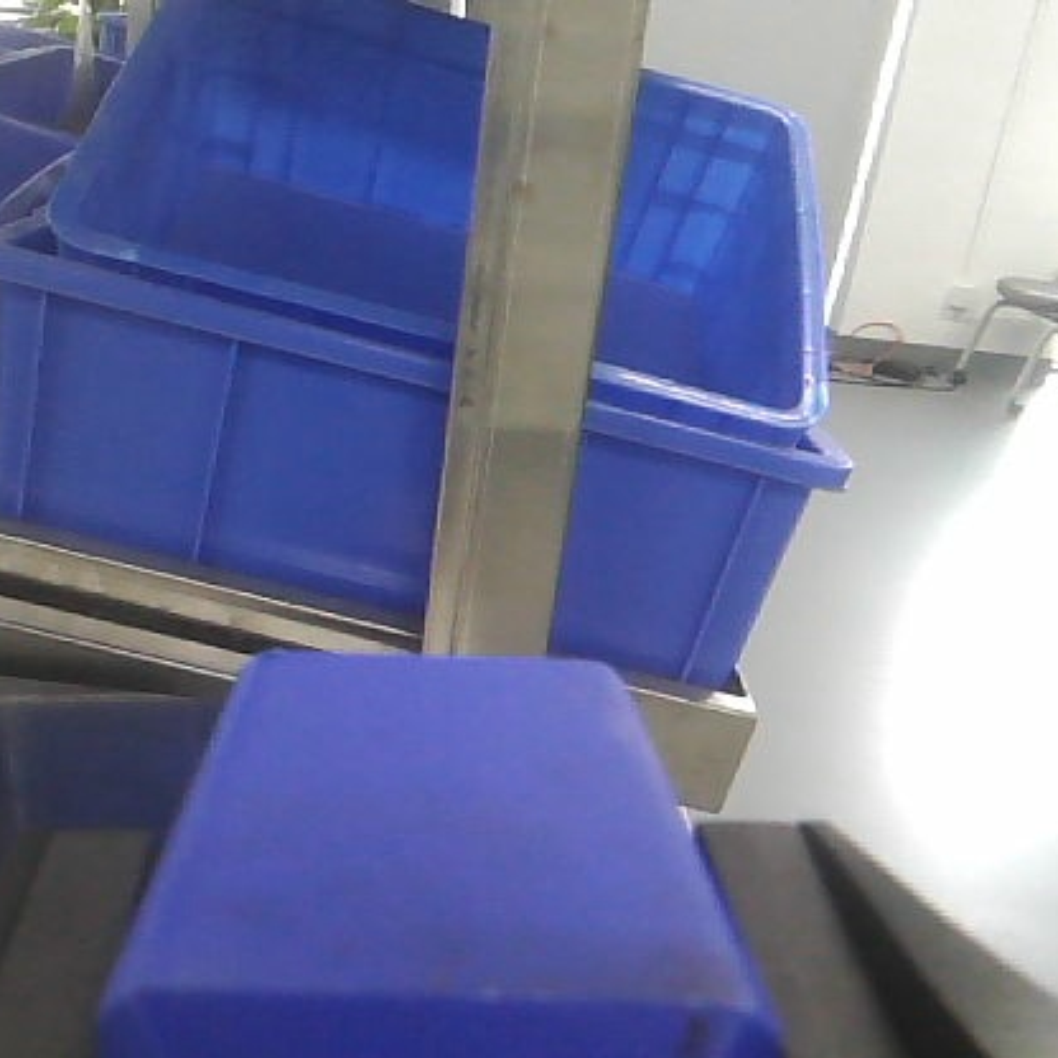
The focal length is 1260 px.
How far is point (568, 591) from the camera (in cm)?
67.0
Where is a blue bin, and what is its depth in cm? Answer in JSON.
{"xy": [433, 977], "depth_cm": 7.5}
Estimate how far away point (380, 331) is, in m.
0.633
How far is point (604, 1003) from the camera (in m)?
0.073
